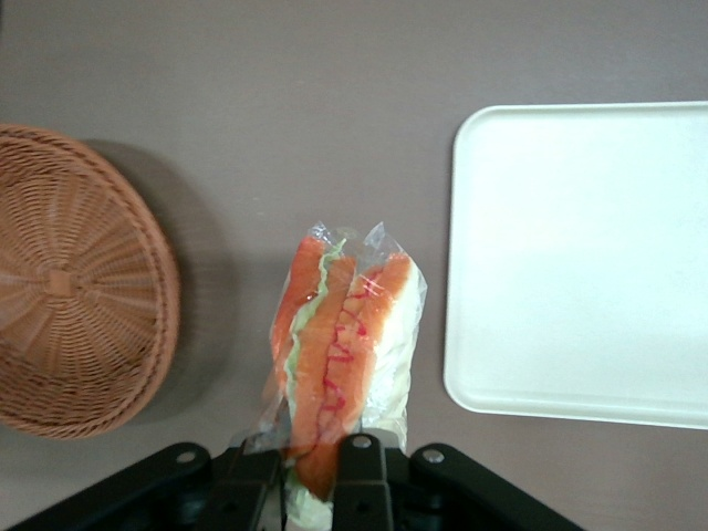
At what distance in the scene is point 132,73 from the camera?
15.56 inches

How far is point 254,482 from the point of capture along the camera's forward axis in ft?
0.303

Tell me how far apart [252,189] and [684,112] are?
0.361 m

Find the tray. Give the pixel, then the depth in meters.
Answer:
(581, 259), 0.363 meters

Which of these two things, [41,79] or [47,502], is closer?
[41,79]

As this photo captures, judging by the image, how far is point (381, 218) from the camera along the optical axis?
0.385 meters

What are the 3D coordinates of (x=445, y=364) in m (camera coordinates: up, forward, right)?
(-0.086, 0.395, 0.081)

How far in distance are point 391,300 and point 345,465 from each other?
0.063m

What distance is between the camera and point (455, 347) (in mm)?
392

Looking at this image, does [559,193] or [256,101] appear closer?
[559,193]

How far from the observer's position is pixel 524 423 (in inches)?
15.68

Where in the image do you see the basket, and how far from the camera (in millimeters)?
[77,292], 423 millimeters

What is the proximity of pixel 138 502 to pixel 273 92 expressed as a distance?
35.5cm

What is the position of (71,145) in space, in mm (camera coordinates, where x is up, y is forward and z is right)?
(105, 354, -237)

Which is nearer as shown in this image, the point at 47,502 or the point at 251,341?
the point at 251,341

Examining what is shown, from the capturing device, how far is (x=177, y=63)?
38.7 cm

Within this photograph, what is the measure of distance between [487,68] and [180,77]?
270mm

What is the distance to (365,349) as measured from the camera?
13.5 cm

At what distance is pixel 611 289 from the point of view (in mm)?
364

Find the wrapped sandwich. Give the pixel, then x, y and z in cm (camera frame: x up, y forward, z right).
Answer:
(344, 350), at (-2.4, 13.3, -0.4)
